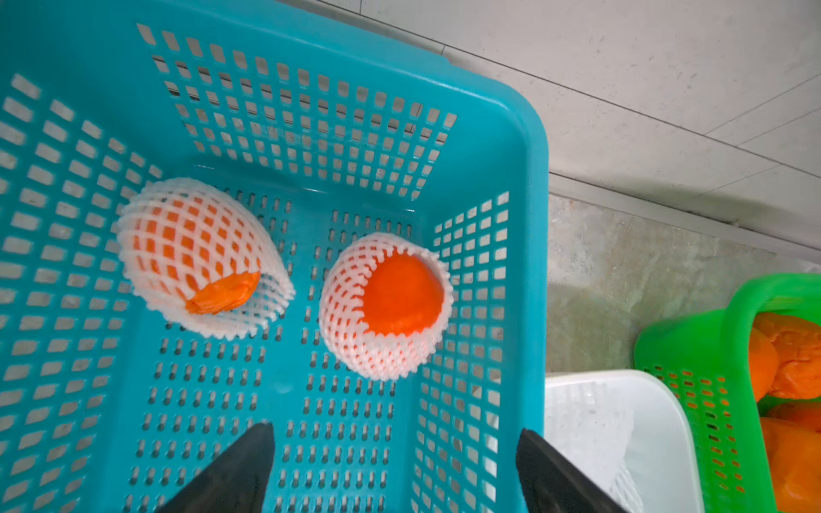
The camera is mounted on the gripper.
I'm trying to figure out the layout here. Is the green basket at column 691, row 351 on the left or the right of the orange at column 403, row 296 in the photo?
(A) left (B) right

(B) right

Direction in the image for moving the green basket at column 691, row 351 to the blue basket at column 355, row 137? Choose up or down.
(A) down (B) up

(B) up

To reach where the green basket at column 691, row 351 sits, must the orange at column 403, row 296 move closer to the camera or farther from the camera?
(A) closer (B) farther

(B) farther

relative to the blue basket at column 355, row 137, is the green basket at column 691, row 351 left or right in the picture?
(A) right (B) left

(A) right

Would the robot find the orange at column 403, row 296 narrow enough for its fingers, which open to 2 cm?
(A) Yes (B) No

(B) No

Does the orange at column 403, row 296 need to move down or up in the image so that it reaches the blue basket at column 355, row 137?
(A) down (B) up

(B) up

